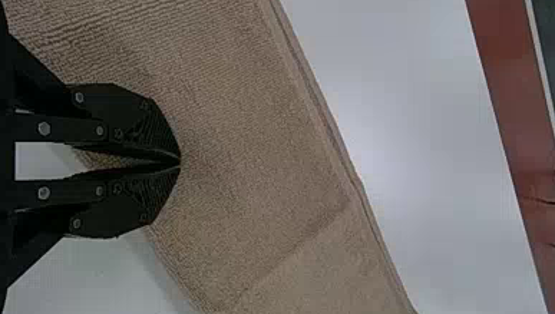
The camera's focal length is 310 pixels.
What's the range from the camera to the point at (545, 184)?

roughly 245.6 cm

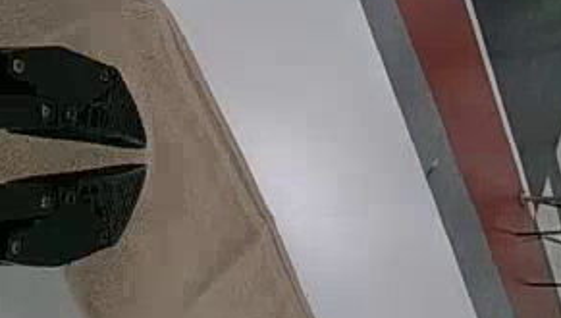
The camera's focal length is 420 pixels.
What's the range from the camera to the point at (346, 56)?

roughly 46.7 cm

